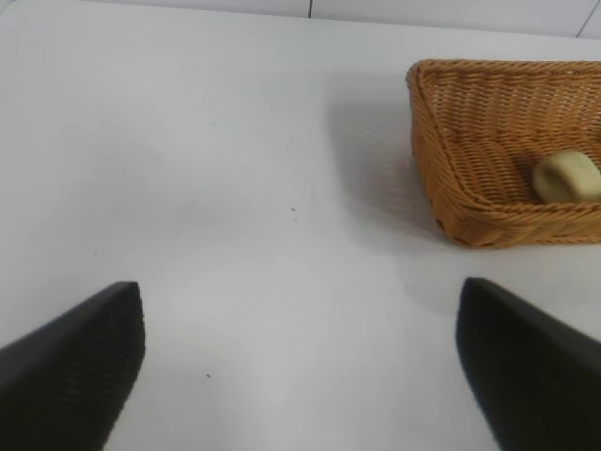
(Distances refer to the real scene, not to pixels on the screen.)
- the spot at pixel (183,334) / the spot at pixel (267,336) distance: 6 centimeters
- the spot at pixel (21,316) / the spot at pixel (451,178) distance: 34 centimeters
- the spot at pixel (576,336) / the spot at pixel (149,325) distance: 33 centimeters
